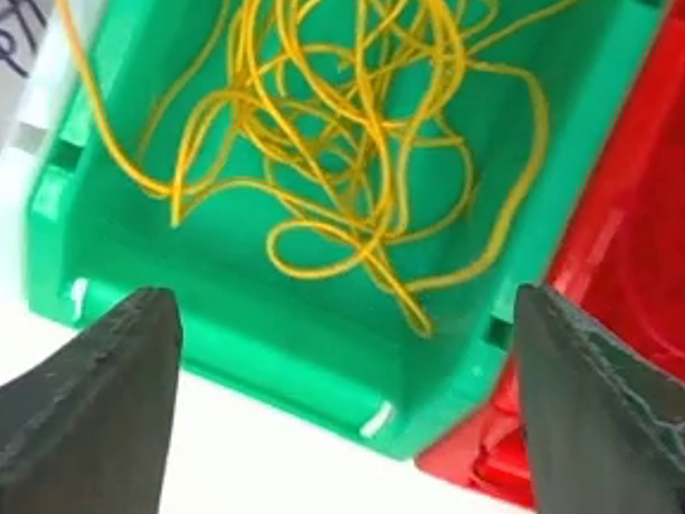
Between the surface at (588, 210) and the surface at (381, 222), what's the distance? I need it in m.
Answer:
0.07
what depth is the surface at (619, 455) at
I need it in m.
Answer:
0.09
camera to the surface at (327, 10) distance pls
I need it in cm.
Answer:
30
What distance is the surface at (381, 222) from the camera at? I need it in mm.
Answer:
297
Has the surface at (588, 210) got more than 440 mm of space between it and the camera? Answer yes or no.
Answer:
no
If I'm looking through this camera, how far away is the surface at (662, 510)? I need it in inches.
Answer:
3
